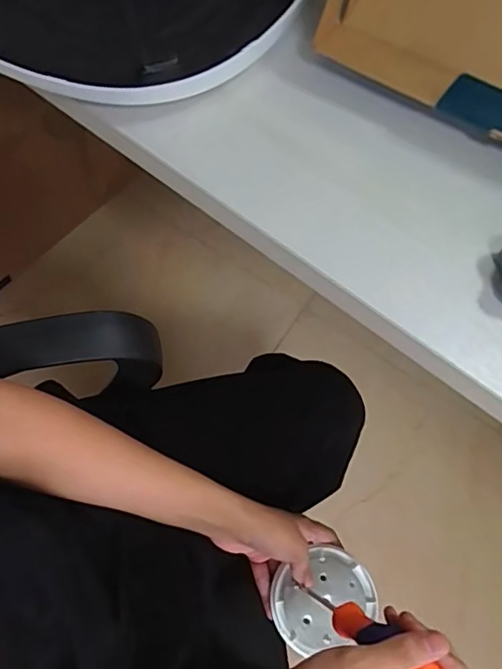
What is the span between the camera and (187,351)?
1334 millimetres

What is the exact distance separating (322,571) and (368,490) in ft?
1.96

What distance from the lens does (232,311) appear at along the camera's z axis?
4.352 ft

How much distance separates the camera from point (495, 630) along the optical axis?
1.08 metres

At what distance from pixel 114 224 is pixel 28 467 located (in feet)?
3.32

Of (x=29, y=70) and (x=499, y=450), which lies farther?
(x=499, y=450)

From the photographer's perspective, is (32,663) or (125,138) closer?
(32,663)

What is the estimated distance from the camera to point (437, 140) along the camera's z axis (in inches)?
18.67

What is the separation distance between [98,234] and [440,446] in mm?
926

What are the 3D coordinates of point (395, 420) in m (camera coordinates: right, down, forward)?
(0.300, 0.187, 1.216)

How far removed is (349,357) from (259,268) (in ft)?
0.97

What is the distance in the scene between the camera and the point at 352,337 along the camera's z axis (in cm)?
127.2

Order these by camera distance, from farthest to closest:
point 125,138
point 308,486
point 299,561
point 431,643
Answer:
point 308,486 > point 299,561 > point 125,138 > point 431,643

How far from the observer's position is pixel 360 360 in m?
1.27

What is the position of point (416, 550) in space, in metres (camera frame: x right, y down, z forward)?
(0.315, 0.427, 1.111)

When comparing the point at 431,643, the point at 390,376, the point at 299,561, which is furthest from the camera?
the point at 390,376

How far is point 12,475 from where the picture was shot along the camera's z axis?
0.39 m

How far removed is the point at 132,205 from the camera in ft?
4.21

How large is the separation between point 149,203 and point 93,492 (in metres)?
0.96

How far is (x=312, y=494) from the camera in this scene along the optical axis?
27.64 inches

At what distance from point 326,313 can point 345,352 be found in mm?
100

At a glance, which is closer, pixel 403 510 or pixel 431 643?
pixel 431 643

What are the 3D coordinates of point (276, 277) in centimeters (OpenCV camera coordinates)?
(5.1, -13.4, 129.2)
